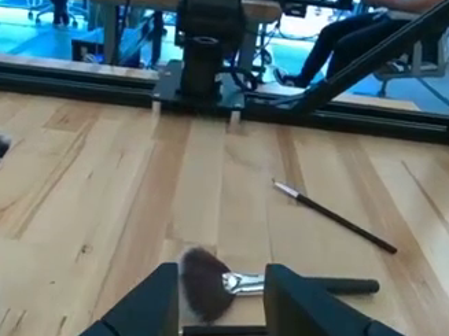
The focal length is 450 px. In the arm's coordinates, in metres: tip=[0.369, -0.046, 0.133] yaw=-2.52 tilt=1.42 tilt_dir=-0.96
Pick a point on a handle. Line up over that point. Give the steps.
Handle: pixel (191, 332)
Going straight down, the gripper lands: below the image
Offset right in the image: about 0.001 m
Offset up in the image: about 0.126 m
Image right, in the arm's axes = (cos(yaw), sin(yaw)) = (cos(-2.52), sin(-2.52)) = (-0.813, -0.582)
Image up, in the arm's axes = (-sin(yaw), cos(yaw)) = (0.582, -0.813)
Move = offset right * image right + offset up * image up = 0.001 * (-0.813, -0.582) + 0.126 * (0.582, -0.813) = (0.073, -0.103) m
Goal = tip + move = (0.369, -0.046) + (0.073, -0.103) = (0.442, -0.149) m
Length of the move = sqrt(0.073^2 + (-0.103)^2) = 0.126 m
Lined up already (within 0.02 m)? 0.126 >= 0.02, so no
